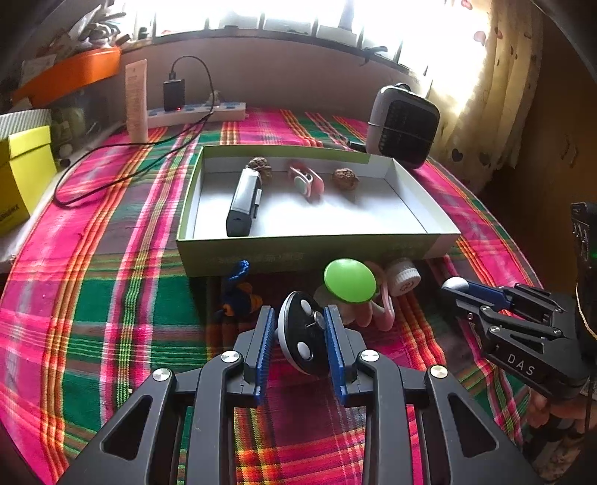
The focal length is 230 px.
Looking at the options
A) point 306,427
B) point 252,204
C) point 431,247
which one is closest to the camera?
point 306,427

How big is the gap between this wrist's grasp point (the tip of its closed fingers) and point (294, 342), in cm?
3.1

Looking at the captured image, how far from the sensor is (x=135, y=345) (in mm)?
107

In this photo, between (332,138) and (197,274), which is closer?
(197,274)

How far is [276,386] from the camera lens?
11.1 cm

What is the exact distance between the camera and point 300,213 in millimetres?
210

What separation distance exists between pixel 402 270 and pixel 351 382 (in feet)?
0.351

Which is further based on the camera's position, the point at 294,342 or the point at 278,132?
the point at 278,132

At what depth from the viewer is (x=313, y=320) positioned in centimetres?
11.5

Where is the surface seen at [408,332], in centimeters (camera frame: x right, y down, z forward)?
(7.9, 5.7, 14.5)

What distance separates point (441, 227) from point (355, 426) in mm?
203

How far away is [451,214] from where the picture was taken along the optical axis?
27.8 centimetres

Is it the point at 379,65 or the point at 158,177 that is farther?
the point at 379,65

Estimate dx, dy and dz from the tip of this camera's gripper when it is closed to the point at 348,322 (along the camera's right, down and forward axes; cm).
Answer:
(3.2, 1.0, 1.0)

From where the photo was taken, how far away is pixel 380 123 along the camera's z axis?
0.964ft

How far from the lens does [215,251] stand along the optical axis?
128 mm

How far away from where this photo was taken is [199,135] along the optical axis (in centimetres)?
31.1

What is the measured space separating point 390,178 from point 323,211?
132 mm

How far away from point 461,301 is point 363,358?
4.66 inches

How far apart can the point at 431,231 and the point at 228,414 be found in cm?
24.8

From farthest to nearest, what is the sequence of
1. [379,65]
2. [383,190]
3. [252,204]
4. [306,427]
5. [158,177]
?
[379,65] > [383,190] > [158,177] > [252,204] > [306,427]

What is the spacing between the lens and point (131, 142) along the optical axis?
26.9cm

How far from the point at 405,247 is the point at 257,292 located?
12.1cm

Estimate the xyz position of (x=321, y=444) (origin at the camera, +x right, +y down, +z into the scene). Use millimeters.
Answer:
(12, 102, 91)

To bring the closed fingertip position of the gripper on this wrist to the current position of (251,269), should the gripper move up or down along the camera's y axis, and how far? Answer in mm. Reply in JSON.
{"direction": "up", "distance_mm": 24}

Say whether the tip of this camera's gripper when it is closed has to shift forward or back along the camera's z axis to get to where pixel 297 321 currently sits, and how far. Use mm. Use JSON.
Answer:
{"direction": "back", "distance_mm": 23}

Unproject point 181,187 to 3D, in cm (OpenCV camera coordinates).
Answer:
(-12.3, -7.0, 21.4)
